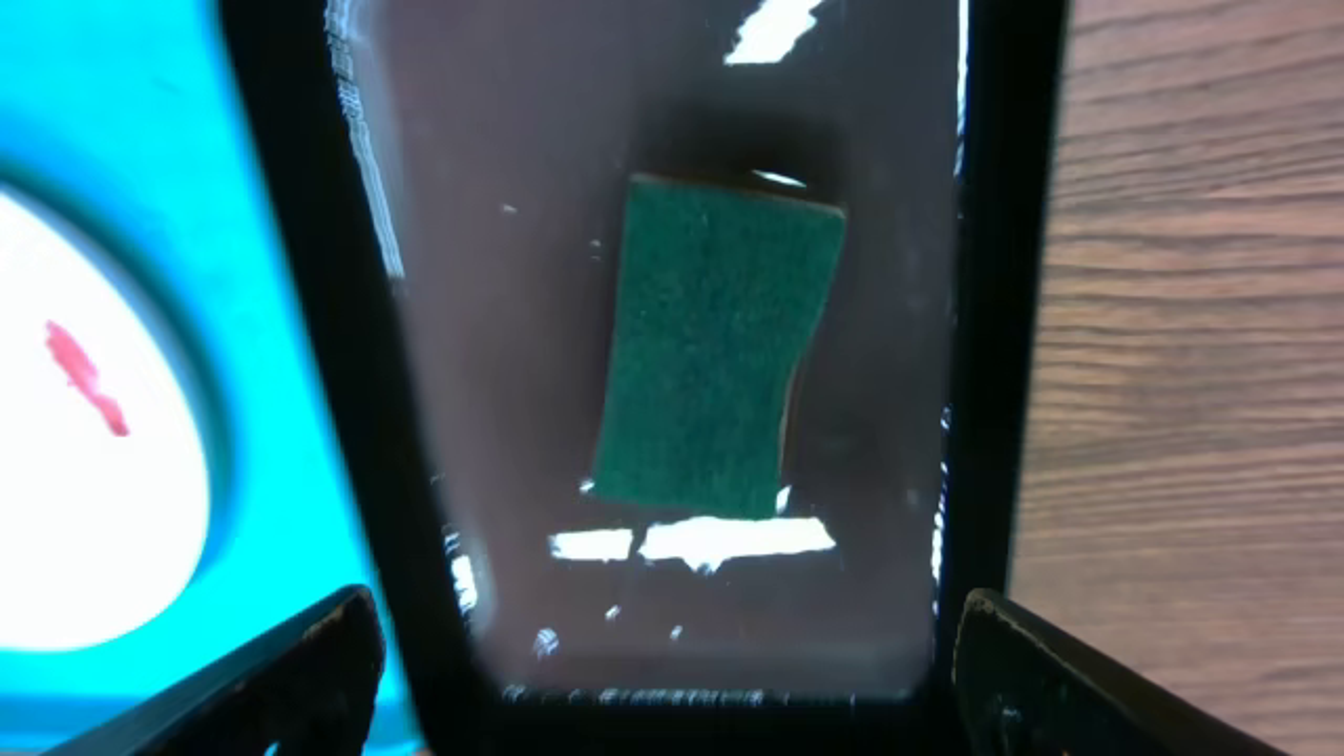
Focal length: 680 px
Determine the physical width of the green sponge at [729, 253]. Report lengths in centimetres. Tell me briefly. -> In reality, the green sponge at [729, 253] is 5.1 centimetres wide.
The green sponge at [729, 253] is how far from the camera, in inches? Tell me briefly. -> The camera sees the green sponge at [729, 253] at a depth of 7.0 inches.
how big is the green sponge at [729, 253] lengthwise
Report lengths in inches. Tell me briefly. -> The object referred to as the green sponge at [729, 253] is roughly 3.7 inches long.
